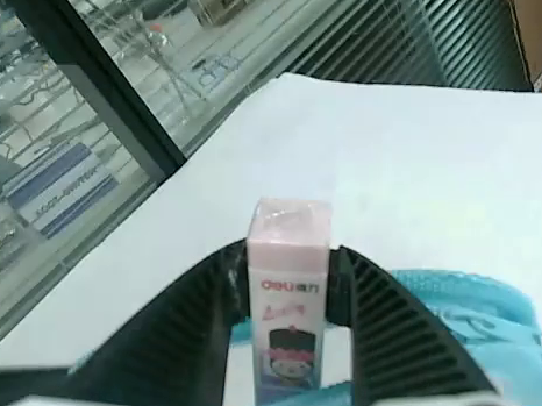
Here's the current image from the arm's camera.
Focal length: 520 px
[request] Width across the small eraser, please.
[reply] 0.8 in.
